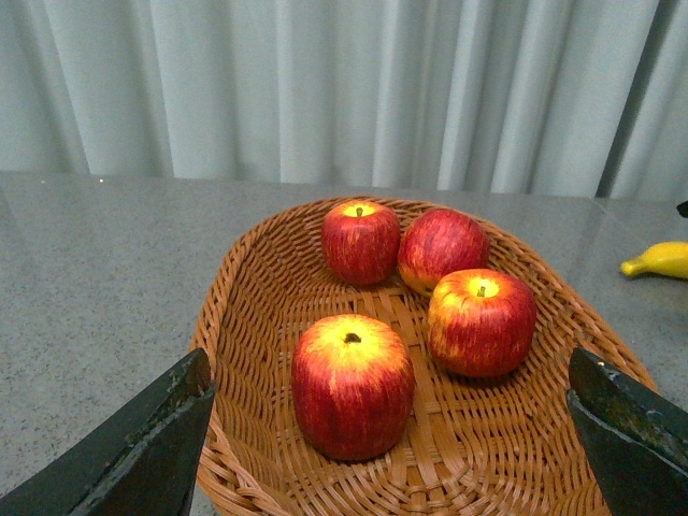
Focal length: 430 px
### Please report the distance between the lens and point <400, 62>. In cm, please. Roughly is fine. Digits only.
58

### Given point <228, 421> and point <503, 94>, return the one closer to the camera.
point <228, 421>

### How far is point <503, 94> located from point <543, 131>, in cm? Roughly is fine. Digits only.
9

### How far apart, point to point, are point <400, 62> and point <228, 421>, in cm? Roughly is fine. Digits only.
53

